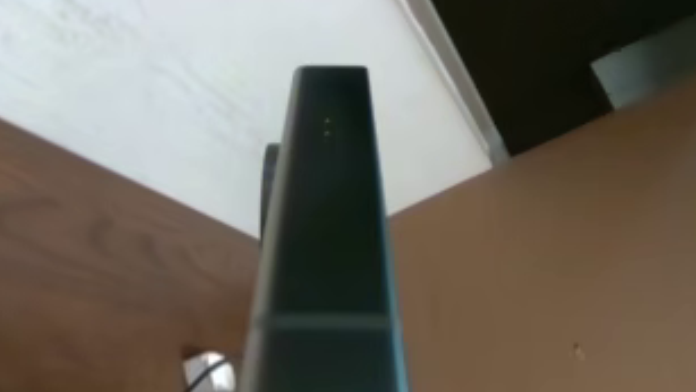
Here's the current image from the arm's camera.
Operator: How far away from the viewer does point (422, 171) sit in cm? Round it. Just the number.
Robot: 109
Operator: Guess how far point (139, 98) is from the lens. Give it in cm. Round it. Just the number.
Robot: 70
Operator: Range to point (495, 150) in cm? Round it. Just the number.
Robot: 114
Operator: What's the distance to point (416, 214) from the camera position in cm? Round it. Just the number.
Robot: 119
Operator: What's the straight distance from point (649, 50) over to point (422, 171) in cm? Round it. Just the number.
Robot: 40
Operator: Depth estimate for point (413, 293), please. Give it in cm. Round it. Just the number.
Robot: 114
